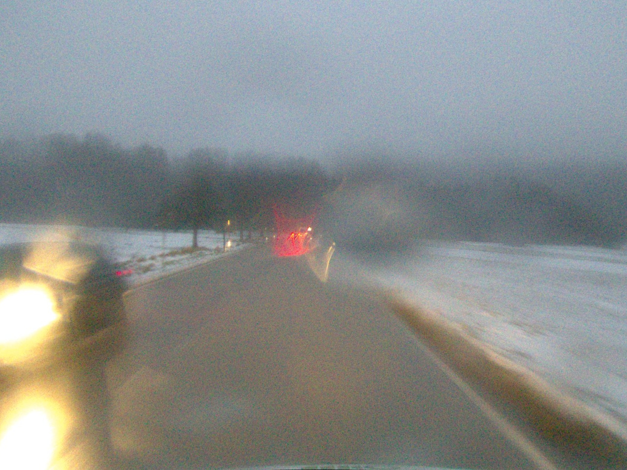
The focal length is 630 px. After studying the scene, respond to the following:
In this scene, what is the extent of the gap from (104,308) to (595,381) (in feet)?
21.7

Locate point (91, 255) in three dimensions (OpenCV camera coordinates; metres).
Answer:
(-3.50, 0.32, 10.01)

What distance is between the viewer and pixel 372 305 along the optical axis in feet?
45.5

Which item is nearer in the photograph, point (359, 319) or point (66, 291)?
point (66, 291)

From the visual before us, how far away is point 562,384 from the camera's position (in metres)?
6.49

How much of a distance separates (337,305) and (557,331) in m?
4.46

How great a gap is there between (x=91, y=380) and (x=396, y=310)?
740 cm

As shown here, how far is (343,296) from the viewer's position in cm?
1513

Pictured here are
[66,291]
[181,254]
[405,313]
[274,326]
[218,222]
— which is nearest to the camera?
[66,291]

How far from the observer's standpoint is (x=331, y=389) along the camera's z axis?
6.36 metres

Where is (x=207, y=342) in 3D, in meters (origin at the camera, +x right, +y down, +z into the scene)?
(-1.52, 1.46, 9.07)

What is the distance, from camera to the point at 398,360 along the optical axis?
771 centimetres

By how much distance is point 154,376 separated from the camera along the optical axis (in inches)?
268

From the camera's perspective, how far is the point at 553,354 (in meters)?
9.41

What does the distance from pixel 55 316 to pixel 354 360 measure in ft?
12.4

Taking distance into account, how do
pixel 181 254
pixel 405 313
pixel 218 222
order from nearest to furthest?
pixel 405 313
pixel 181 254
pixel 218 222

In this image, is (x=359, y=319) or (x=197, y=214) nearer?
(x=359, y=319)

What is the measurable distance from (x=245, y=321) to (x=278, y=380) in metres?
4.48

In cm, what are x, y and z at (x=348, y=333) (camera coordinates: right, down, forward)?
(55, 144, 977)

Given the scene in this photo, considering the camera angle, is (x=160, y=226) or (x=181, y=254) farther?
(x=181, y=254)

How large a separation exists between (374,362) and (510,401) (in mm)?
1942

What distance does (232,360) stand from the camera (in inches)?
303

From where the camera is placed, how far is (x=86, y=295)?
8.35m
